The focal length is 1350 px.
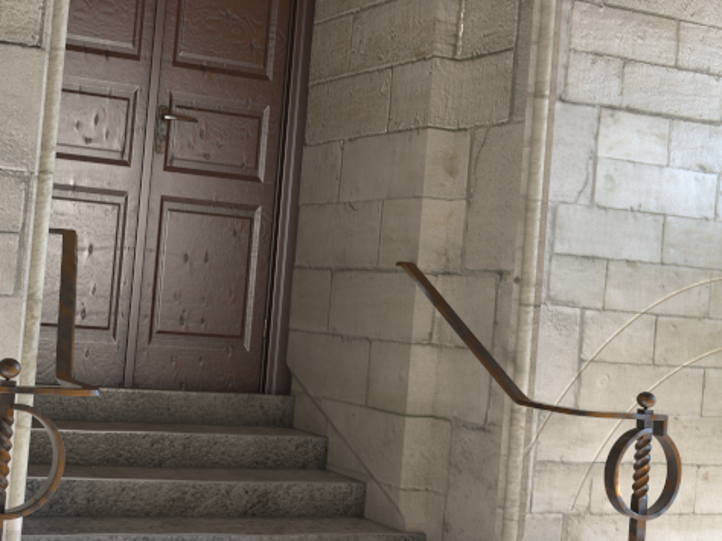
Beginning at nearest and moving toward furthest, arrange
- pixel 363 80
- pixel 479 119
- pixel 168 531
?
pixel 168 531 → pixel 479 119 → pixel 363 80

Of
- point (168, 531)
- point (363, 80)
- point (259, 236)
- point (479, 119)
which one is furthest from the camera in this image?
point (259, 236)

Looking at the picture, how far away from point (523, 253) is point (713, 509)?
95 centimetres

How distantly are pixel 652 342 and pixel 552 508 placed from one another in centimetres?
54

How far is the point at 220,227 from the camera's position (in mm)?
4400

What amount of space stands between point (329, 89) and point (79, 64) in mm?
809

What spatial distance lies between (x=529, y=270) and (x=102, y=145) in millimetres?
1458

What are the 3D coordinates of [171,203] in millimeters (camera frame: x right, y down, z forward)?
(-612, -216, 4318)

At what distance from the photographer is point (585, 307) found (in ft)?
11.9

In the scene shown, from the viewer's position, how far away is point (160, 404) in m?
4.24

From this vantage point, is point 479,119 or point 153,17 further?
point 153,17

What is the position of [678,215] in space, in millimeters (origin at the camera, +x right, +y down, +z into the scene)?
(870, -153, 3779)

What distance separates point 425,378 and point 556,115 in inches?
32.8

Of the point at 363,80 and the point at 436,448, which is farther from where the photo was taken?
the point at 363,80

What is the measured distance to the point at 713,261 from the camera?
3846mm

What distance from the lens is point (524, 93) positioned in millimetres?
3596

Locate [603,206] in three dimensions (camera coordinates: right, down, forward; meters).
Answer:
(0.65, -0.17, 3.65)

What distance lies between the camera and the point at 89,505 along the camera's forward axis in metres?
3.61

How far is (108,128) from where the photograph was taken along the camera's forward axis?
165 inches

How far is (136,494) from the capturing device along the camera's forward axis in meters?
3.68

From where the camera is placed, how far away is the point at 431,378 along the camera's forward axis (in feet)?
12.7

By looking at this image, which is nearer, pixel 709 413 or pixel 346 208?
pixel 709 413

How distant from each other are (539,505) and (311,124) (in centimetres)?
155
